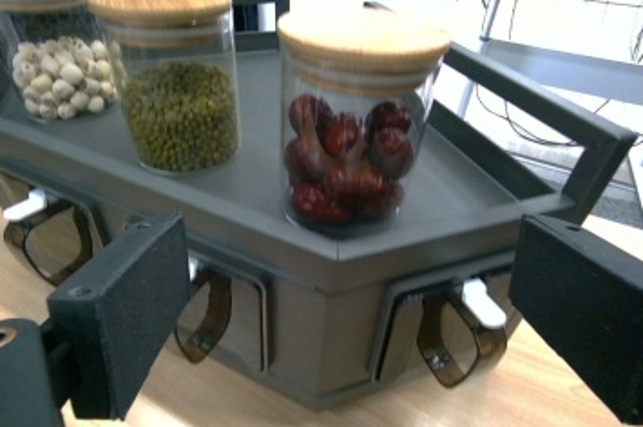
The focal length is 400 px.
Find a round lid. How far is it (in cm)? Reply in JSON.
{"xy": [364, 40], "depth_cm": 13.5}
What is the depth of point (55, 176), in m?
0.21
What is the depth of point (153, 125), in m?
0.20
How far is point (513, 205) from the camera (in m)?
0.18
